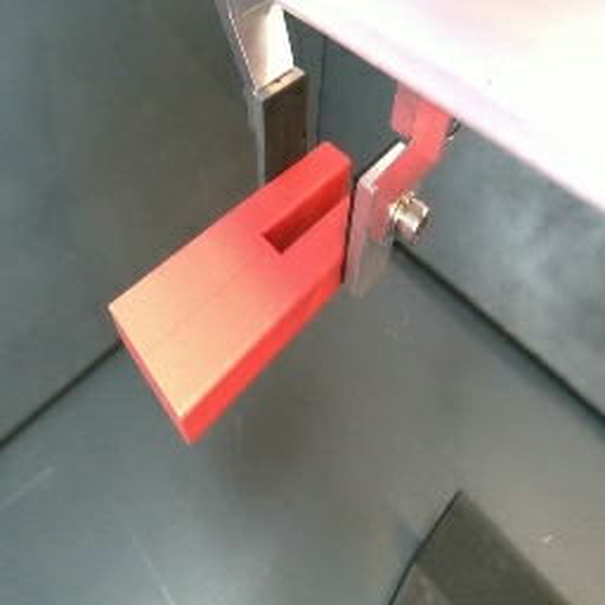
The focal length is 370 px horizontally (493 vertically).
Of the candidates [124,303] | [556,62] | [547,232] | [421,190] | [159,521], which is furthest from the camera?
[421,190]

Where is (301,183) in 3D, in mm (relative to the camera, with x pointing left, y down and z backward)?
(-2, -37, -148)

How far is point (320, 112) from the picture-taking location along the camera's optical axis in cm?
34.5

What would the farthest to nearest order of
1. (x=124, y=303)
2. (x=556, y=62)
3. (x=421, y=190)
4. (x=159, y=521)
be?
(x=421, y=190) → (x=159, y=521) → (x=124, y=303) → (x=556, y=62)

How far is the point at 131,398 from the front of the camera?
24.4 cm

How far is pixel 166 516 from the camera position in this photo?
214 mm

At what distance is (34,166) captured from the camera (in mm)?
221

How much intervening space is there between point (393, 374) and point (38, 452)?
0.765ft

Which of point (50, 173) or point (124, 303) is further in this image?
point (50, 173)

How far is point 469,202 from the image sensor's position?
287mm

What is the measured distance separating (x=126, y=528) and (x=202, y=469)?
0.047m

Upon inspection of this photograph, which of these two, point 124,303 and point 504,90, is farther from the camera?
point 124,303

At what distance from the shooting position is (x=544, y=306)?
0.867 feet

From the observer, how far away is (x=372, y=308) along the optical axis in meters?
0.290

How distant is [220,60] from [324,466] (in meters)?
0.238

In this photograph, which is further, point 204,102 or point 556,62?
point 204,102

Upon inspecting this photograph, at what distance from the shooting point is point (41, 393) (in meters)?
0.230

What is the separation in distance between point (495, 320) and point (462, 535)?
13.5 cm

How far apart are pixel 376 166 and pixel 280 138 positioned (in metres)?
0.048

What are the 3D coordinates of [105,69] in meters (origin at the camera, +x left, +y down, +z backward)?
(0.125, -0.116, -0.240)

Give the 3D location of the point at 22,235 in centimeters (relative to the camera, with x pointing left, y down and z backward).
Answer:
(16.4, -3.1, -22.0)

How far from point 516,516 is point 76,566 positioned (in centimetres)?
25.6

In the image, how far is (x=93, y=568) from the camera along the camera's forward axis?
20.0 centimetres
